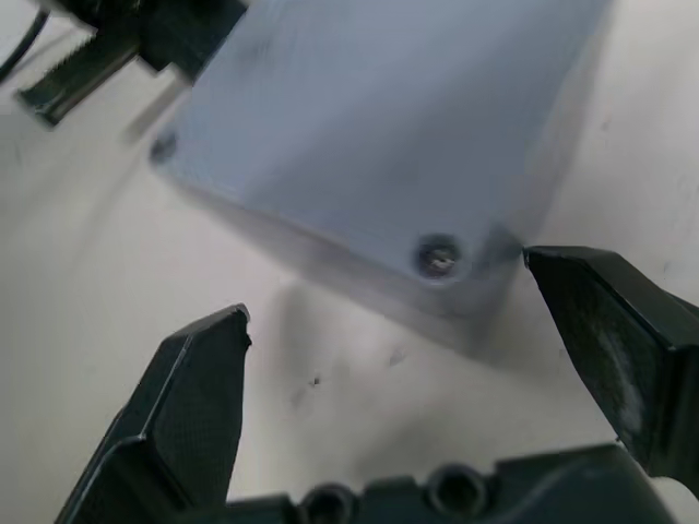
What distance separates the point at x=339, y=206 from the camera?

7.8 centimeters

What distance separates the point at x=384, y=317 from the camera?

11.6 centimeters

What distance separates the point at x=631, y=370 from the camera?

6.7 centimeters

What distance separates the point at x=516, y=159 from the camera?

7.3 centimeters

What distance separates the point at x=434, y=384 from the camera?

10.4 centimeters

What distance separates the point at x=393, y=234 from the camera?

7.5 centimeters

